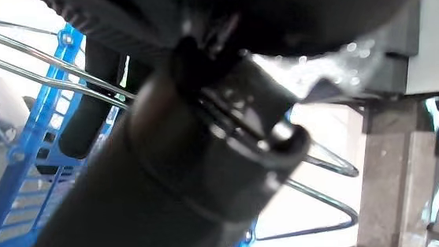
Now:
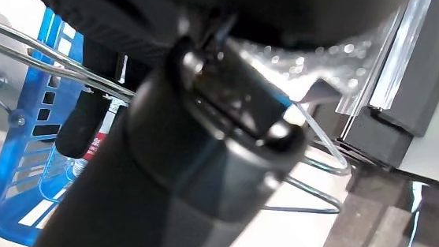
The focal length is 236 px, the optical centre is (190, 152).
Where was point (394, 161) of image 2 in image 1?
[399, 87]
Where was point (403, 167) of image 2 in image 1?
[410, 90]
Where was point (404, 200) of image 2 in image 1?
[424, 122]
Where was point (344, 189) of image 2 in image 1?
[360, 134]
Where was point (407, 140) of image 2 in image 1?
[404, 63]
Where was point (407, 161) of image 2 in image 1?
[412, 83]
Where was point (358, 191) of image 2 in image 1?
[375, 130]
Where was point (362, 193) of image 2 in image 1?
[379, 131]
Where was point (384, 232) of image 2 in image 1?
[416, 159]
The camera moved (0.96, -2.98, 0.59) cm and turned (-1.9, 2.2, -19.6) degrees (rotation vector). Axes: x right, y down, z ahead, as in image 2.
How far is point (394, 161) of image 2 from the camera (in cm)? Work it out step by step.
Same point in image 1: (399, 87)
Lens distortion: small
With the camera's turn undone = (399, 87) rotated by (1.9, -2.2, 19.6) degrees = (395, 152)
Disparity in y = 152 − 161 = -9 px, too small to triangulate
Depth ≈ 71.0 cm
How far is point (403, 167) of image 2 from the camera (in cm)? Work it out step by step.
Same point in image 1: (410, 90)
Lens distortion: small
With the camera's turn undone = (410, 90) rotated by (1.9, -2.2, 19.6) degrees = (403, 158)
Disparity in y = 158 − 167 = -9 px, too small to triangulate
Depth ≈ 72.1 cm
